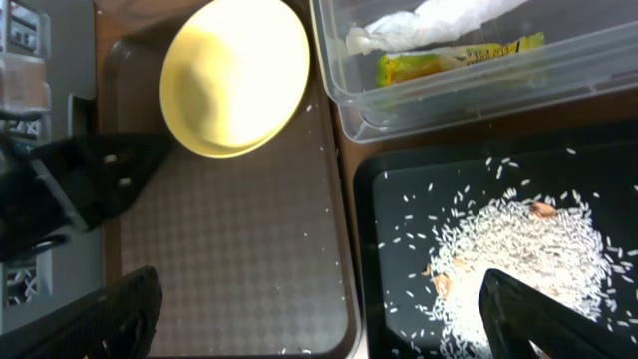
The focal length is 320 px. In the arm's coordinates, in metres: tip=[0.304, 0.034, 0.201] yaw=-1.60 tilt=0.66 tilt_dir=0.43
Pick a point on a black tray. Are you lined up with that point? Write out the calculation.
Black tray: at (599, 171)
Spot straight below the gripper: (392, 250)
Gap right in the image ≈ 0.157 m
Gap up in the image ≈ 0.064 m
Image right, in the arm's axes = (cos(yaw), sin(yaw)) = (cos(-1.60), sin(-1.60)) = (-0.029, -1.000)
Image up, in the arm's axes = (-sin(yaw), cos(yaw)) = (1.000, -0.029)
Move = gap right × image right + gap up × image up = 0.157 × (-0.029, -1.000) + 0.064 × (1.000, -0.029) = (0.059, -0.159) m
Goal = tip + move = (0.304, 0.034) + (0.059, -0.159) = (0.363, -0.125) m
Distance to move = √(0.059² + (-0.159)²) = 0.170 m
Lined up (within 0.02 m)? 0.170 ≥ 0.02, so no
